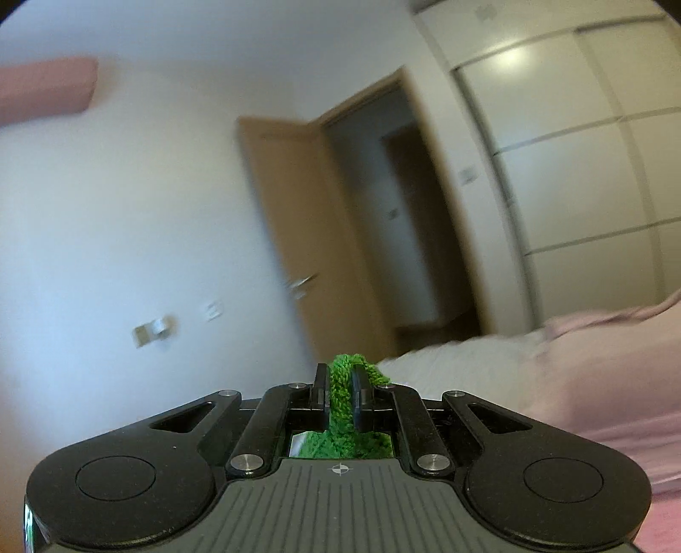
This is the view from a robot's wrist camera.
is the spot at [322, 141] closer than 300 centimetres to the camera Answer: yes
The spot at [376, 126] is how far from the camera in centimetres? Round it. Say it as you would aloud. Answer: two hundred three centimetres
From this vantage point, how far off is the spot at [122, 229] in centimetres? Round it. Say it as you would aloud. Answer: one hundred twenty-eight centimetres
the depth at the spot at [157, 327] in centimetres? Round it. Say it as you would aloud. Answer: one hundred thirty-five centimetres
